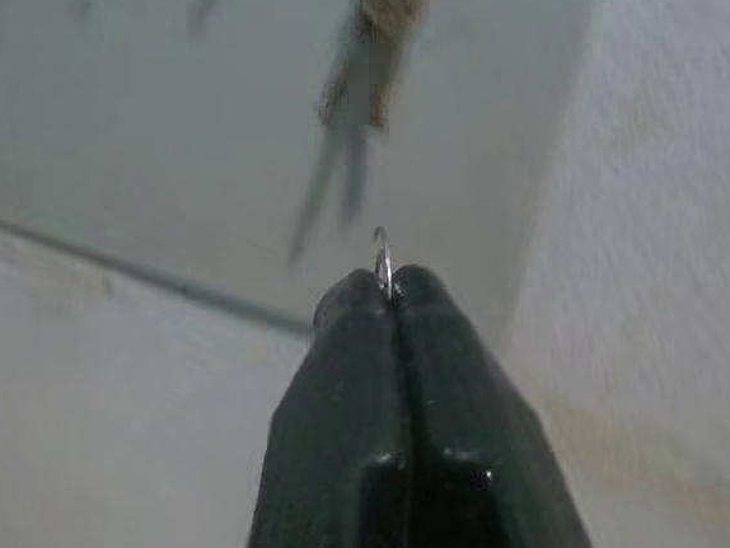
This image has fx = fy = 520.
The z-distance from the camera to the hanging keys seen at (380, 37) is 0.16 meters.
The estimated depth of the spot at (345, 107) from the camera is 0.17 meters.
In this image, the depth of the spot at (609, 472) is roughly 0.19 meters.
In this image, the depth of the spot at (534, 298) is roughly 0.18 meters.
